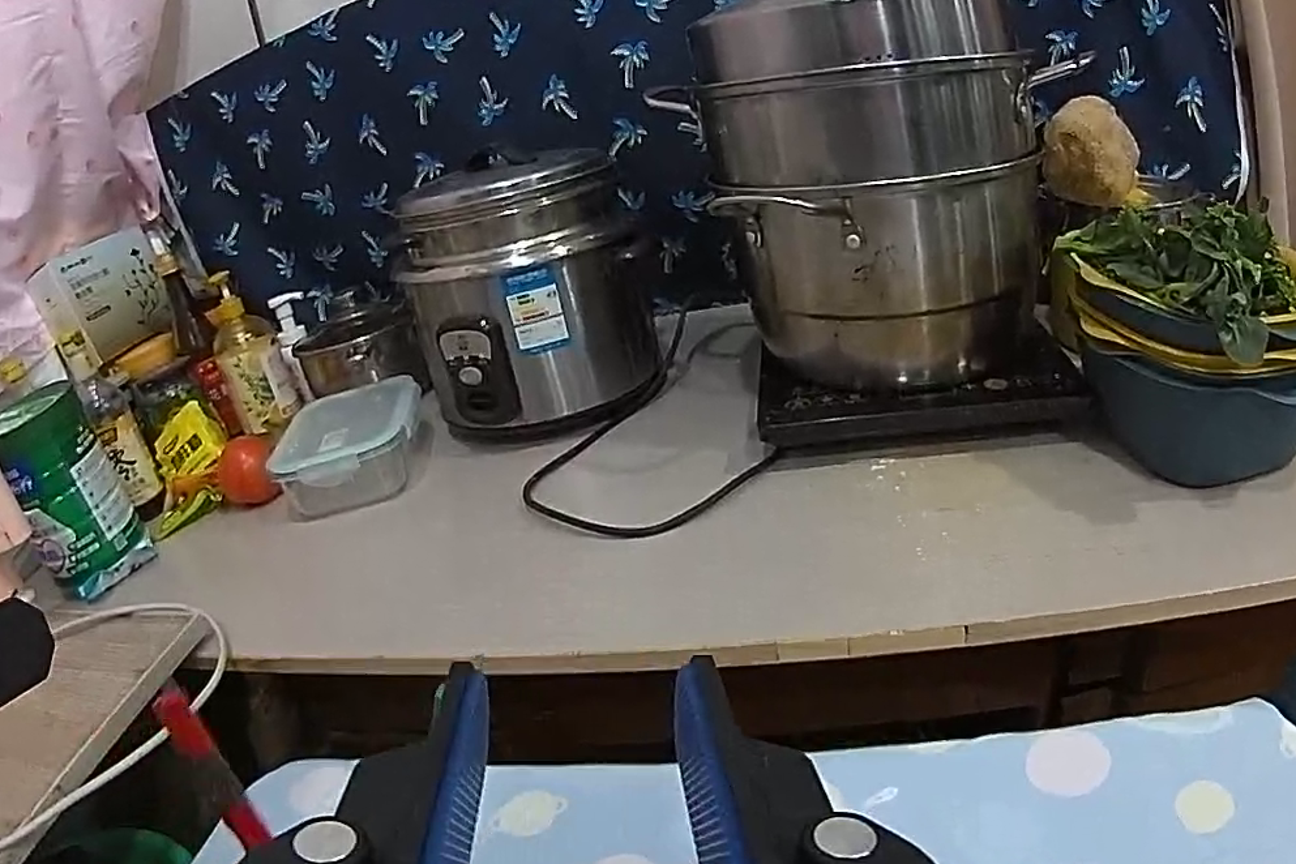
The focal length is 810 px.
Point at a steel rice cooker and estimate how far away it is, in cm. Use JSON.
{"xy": [520, 268], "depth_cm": 71.3}
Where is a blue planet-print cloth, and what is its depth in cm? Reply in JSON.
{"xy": [1215, 816], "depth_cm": 28.7}
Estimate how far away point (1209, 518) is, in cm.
43.9
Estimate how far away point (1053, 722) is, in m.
0.618
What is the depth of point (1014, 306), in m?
0.580
